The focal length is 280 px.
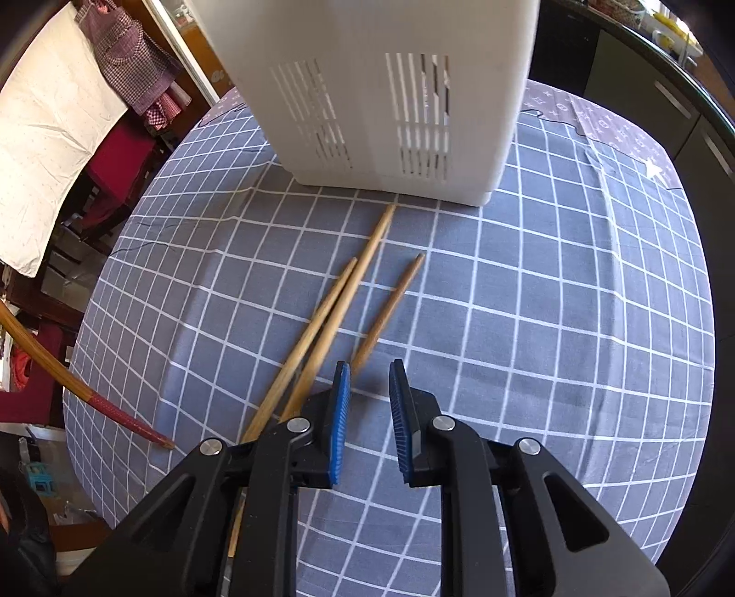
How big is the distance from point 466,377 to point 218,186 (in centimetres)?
23.5

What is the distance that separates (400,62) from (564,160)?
0.525ft

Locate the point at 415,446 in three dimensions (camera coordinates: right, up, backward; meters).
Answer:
(0.014, -0.041, -0.073)

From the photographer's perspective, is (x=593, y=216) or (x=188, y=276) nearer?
(x=593, y=216)

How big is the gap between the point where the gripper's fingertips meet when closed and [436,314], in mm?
47

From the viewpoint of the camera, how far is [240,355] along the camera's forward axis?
15.1cm

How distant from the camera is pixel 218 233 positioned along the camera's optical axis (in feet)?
0.609

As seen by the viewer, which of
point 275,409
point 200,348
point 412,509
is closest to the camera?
point 412,509

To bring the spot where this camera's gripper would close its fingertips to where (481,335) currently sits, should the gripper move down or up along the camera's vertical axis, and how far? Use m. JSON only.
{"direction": "up", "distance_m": 0.021}

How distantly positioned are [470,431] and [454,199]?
12.8 centimetres

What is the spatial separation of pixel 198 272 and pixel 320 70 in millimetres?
155

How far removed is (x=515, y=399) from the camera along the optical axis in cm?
11.7

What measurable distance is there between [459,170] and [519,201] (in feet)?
0.178

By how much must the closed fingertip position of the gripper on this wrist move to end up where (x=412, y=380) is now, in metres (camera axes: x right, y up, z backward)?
(0.022, -0.001, -0.001)

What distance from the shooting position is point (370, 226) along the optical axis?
162 millimetres

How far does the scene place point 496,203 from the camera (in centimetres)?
15.3

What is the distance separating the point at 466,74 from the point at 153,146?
60.14 inches

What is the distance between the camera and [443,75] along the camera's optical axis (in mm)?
77

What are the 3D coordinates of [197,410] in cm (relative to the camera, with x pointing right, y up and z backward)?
(-10.4, -6.7, -14.4)

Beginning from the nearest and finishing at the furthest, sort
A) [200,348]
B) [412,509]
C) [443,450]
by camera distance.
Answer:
[443,450], [412,509], [200,348]

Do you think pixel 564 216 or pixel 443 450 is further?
pixel 564 216

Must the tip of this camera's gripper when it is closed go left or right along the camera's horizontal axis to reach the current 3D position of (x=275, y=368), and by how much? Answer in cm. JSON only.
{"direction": "left", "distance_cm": 5.0}

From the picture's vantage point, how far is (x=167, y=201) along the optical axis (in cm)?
22.1

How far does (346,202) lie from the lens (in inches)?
6.76

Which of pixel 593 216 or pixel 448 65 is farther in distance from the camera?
pixel 593 216

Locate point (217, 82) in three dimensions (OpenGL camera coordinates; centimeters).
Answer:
(-62.6, 93.3, -79.5)

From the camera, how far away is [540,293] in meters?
0.131
